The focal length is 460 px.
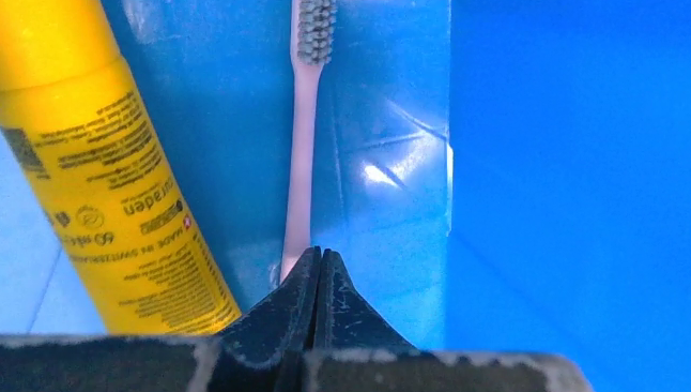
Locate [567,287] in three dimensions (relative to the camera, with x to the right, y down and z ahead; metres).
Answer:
(0.063, 0.026, 0.131)

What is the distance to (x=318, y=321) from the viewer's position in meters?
0.088

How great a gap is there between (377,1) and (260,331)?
10.1 centimetres

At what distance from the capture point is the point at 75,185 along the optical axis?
0.350 feet

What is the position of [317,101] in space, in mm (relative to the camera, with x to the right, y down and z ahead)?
(-9, -29, 144)

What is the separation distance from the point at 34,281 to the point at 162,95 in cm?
7.0

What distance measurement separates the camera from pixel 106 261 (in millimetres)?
119

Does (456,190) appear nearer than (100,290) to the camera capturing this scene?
No

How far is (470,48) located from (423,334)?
4.80 inches

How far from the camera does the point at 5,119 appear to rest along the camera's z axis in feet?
0.325

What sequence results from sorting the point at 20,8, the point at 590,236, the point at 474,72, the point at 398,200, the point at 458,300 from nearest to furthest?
the point at 20,8
the point at 590,236
the point at 474,72
the point at 398,200
the point at 458,300

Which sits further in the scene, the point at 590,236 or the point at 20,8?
the point at 590,236

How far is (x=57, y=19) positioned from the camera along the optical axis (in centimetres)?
9.4

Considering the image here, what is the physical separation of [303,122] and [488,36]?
0.060 metres

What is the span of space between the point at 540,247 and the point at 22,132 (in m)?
0.138

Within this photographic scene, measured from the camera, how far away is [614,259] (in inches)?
4.48

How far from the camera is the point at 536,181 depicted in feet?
0.436

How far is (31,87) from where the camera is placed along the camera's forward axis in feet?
0.312

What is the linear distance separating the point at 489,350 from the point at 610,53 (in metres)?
0.124

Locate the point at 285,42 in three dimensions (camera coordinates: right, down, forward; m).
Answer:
(-0.017, -0.044, 0.133)

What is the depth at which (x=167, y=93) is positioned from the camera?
0.421 ft

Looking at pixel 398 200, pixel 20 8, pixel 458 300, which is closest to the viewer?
pixel 20 8

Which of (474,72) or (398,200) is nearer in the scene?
(474,72)
